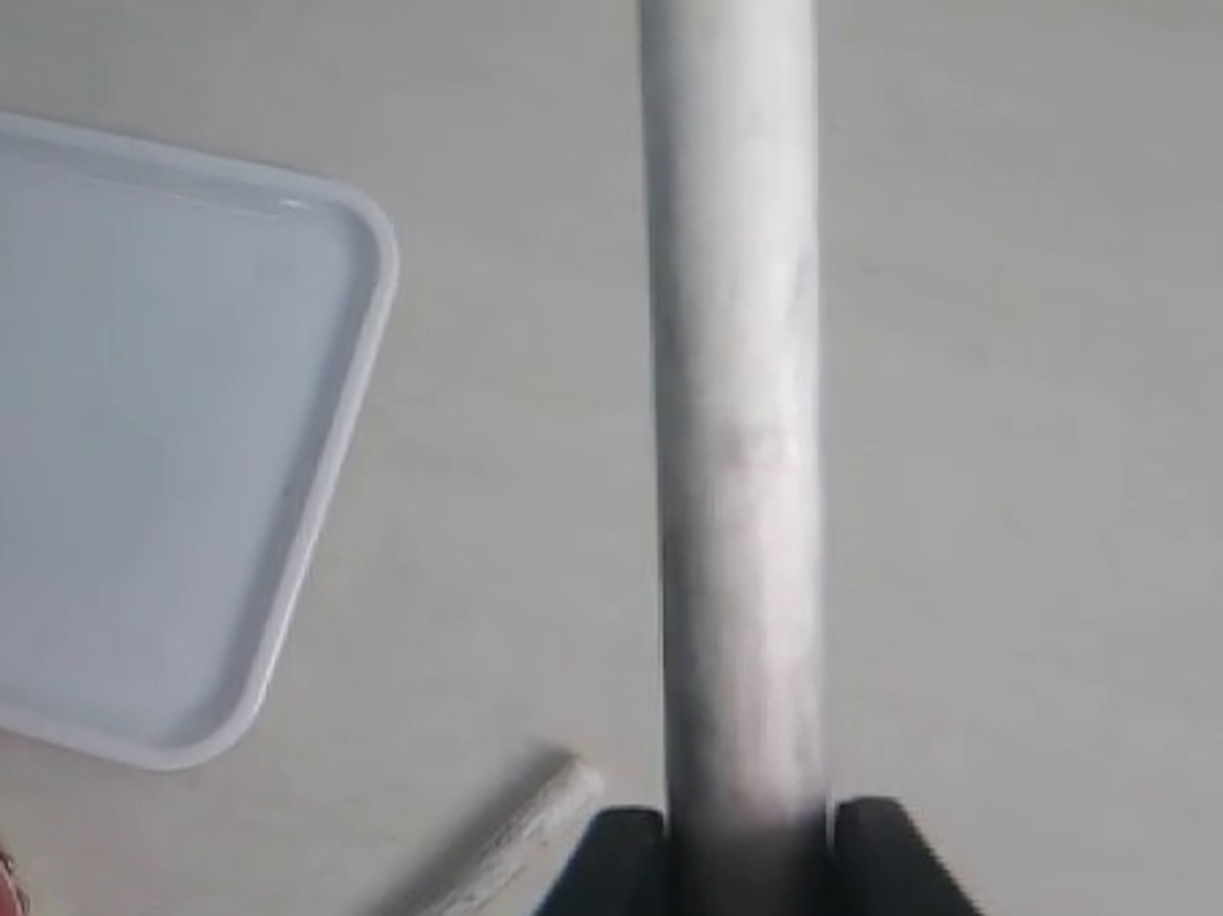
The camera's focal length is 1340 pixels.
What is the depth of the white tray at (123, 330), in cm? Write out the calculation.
True size ≈ 20.0 cm
Edge pixels: (19, 730), (137, 141)
Size in the image = sqrt((137 - 19)^2 + (730 - 141)^2) = 601 px
Distance = focal length * true size / size in the image = 1340 * 20.0 / 601 = 44.6 cm
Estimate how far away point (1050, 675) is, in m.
0.395
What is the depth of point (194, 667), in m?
0.425
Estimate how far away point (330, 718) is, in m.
0.419
